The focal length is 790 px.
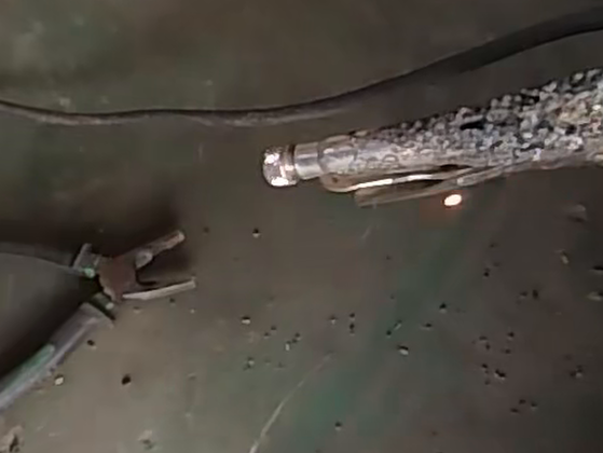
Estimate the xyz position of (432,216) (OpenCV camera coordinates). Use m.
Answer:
(0.092, -0.007, 0.555)

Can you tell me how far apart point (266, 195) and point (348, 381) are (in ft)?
0.47

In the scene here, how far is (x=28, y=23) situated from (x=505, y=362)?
44.9 centimetres

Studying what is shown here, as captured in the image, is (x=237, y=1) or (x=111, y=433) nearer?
(x=111, y=433)

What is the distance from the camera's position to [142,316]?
53.8cm

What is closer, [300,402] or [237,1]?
[300,402]

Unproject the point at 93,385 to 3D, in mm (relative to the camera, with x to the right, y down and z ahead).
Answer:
(-135, 103, 521)

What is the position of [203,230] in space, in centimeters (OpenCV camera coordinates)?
(-6.9, 0.3, 56.0)

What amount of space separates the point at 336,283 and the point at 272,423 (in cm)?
10.2

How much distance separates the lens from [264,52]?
625 mm

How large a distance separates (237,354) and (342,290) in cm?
8.2

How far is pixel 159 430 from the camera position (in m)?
0.51

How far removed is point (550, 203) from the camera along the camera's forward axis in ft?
1.83

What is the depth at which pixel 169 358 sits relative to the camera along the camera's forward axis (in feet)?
1.73

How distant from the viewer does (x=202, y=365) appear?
52.5 cm

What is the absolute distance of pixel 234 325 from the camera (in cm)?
53.4

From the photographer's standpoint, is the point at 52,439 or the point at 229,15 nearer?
the point at 52,439

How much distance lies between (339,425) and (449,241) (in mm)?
147

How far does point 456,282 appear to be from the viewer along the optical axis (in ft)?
1.77

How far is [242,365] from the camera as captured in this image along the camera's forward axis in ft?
1.72

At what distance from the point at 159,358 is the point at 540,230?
27.7 centimetres
